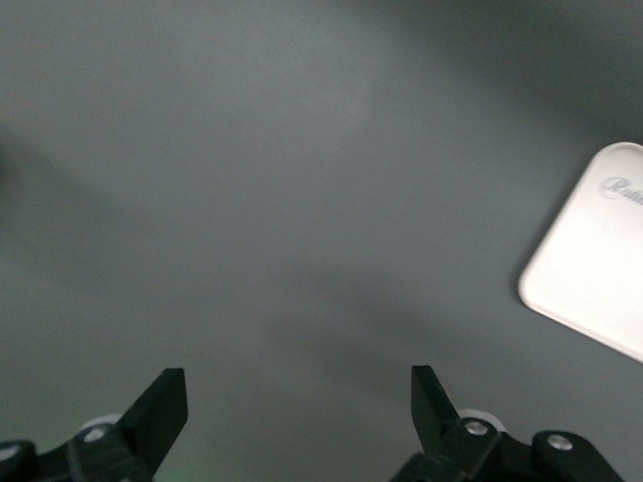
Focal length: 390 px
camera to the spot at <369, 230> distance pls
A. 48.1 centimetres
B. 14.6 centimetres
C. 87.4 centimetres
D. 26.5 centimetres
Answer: A.
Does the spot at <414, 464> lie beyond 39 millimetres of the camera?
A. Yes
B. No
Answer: A.
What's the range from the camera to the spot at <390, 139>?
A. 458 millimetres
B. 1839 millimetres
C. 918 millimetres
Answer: A.
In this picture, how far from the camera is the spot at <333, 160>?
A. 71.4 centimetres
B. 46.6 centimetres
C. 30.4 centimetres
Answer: B.
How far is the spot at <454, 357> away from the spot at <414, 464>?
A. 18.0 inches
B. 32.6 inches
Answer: A.
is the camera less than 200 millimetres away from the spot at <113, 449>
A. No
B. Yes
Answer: B.
